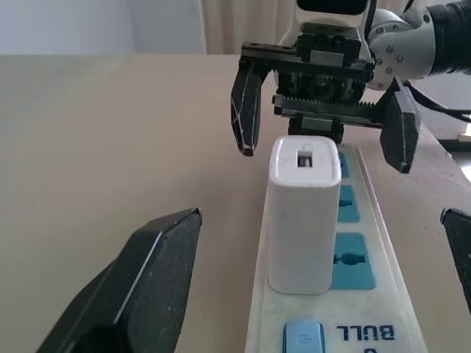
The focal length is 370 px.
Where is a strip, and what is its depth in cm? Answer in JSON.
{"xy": [360, 343], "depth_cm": 11.6}
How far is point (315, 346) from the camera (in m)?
0.111
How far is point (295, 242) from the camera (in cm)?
12.1
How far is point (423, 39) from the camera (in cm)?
28.9
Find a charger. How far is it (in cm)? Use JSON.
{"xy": [305, 215], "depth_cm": 11.6}
